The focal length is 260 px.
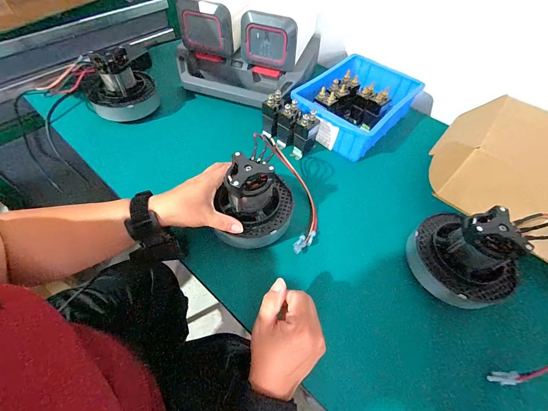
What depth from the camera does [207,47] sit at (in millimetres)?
534

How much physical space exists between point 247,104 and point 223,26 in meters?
0.147

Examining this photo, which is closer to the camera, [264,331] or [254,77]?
[264,331]

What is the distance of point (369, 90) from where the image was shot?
0.516 meters

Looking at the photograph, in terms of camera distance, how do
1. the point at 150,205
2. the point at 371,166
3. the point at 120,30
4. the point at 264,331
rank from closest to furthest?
the point at 264,331 < the point at 150,205 < the point at 371,166 < the point at 120,30

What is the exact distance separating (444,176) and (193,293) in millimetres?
976

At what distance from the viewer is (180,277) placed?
111.0cm

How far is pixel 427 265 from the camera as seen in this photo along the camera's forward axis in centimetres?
34.1

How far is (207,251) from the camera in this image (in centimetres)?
36.2

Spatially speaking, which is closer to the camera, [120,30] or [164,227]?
[164,227]

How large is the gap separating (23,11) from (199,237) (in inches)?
19.98

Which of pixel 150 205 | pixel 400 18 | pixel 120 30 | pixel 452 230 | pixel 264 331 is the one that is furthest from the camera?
pixel 400 18

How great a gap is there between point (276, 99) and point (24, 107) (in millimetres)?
579

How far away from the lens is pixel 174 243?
350 mm

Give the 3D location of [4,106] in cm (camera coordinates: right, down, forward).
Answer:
(-59.3, -21.8, 57.1)

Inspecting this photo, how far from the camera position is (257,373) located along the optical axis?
26.0 centimetres

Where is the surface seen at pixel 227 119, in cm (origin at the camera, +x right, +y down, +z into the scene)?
(-10.8, -20.0, 60.2)

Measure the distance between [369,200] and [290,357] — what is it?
301 mm

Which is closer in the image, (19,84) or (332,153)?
(332,153)

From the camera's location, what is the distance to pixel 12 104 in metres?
0.577

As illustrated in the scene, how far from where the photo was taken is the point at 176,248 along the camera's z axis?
0.352 m

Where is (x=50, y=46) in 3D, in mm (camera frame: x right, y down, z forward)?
(-497, -354, 578)

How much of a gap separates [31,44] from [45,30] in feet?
0.138
